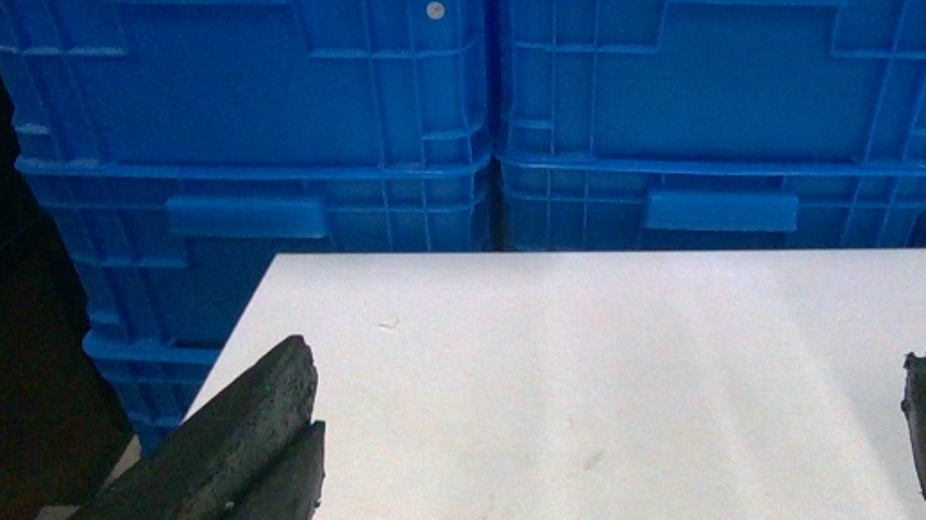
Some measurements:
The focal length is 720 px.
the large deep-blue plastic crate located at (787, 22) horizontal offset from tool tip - right by 13.6 cm
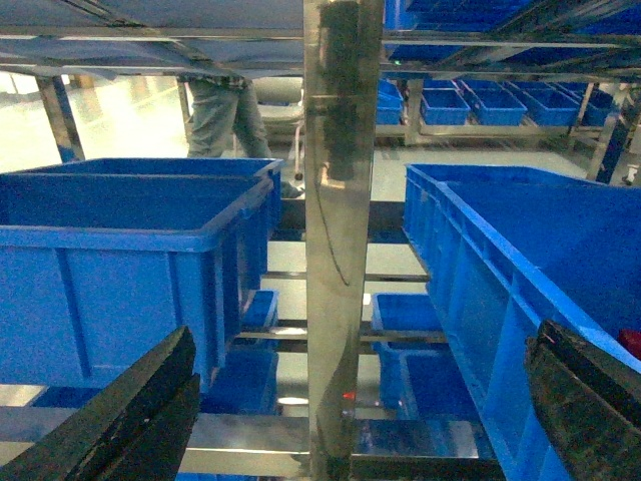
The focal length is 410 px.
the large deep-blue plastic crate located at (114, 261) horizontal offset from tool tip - left by 20.2 cm
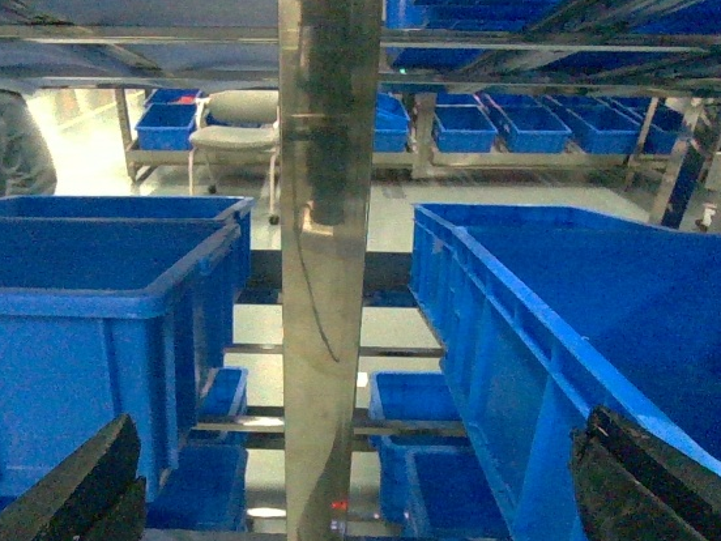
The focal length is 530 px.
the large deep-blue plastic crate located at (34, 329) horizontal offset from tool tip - left by 20.2 cm
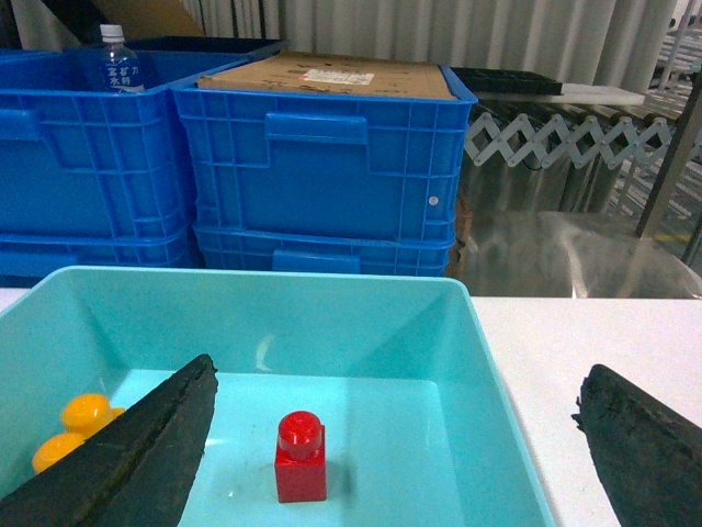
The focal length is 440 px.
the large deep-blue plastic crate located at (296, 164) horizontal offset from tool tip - left by 8.4 cm
